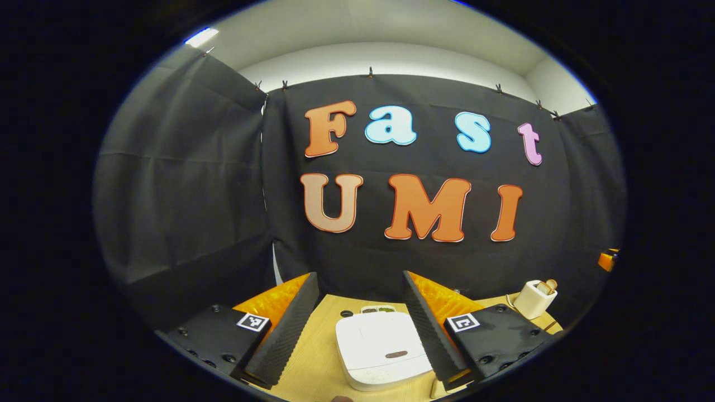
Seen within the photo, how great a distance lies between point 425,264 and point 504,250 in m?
0.42

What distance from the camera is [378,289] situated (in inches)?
31.58

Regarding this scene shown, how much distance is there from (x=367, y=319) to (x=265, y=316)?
0.48 m

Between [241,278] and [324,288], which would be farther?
[324,288]

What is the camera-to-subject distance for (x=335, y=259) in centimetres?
85.7

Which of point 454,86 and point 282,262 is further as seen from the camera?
point 282,262

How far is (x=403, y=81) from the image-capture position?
2.293 ft

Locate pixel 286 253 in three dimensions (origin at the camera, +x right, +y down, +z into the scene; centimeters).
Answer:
(-41.7, 33.8, 95.4)

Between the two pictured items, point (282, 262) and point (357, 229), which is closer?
point (357, 229)

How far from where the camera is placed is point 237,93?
60.6 centimetres

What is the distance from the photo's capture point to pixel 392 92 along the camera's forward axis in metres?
0.72

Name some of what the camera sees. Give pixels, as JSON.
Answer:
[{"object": "white rice cooker", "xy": [380, 349]}]

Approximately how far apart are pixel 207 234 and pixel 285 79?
1.16m

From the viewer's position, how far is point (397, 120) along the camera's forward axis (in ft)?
2.38

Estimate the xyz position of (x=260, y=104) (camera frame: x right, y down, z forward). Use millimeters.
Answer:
(-610, -703, 826)

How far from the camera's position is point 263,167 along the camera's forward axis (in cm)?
89.7

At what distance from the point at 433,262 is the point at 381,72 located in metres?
1.16

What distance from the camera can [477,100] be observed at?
0.61 metres
